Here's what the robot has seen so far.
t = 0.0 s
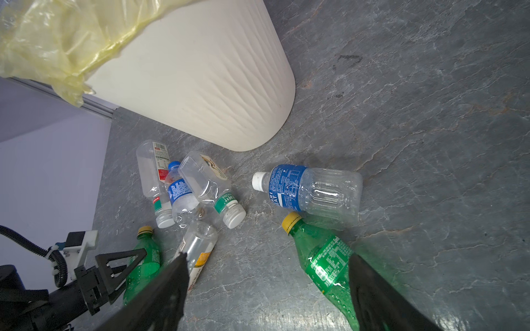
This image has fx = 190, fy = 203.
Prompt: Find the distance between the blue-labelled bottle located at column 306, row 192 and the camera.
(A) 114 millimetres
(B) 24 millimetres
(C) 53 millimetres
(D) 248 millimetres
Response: (D)

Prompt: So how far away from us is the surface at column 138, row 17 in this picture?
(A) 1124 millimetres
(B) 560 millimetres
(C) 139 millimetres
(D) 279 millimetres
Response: (C)

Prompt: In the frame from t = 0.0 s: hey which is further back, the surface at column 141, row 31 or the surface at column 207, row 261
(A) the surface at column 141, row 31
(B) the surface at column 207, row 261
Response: (B)

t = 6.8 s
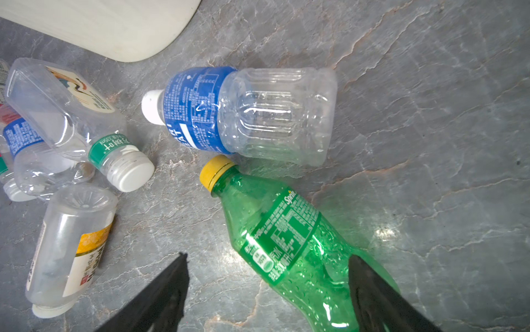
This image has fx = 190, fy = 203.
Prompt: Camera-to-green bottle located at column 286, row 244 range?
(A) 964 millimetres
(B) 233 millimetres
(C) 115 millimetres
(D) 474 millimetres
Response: (C)

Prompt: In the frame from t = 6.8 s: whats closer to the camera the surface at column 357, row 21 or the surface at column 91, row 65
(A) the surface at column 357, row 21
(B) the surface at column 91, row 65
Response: (A)

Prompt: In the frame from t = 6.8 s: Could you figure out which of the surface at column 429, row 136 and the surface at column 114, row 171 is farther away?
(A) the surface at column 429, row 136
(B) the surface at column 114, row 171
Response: (B)

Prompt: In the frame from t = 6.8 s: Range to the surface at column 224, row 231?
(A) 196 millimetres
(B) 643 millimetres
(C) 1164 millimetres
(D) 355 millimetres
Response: (A)

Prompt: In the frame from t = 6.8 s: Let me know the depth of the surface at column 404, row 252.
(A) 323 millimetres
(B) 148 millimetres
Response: (B)

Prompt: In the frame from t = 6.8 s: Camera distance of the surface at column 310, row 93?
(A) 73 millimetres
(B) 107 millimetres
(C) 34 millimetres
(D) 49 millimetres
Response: (B)

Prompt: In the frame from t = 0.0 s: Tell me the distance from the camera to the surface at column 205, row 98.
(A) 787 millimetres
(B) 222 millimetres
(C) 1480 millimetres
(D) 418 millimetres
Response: (B)

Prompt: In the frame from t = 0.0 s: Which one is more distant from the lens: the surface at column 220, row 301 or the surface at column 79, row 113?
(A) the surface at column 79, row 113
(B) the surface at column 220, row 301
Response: (A)

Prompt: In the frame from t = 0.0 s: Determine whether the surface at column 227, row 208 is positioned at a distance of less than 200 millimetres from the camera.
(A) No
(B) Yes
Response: (A)

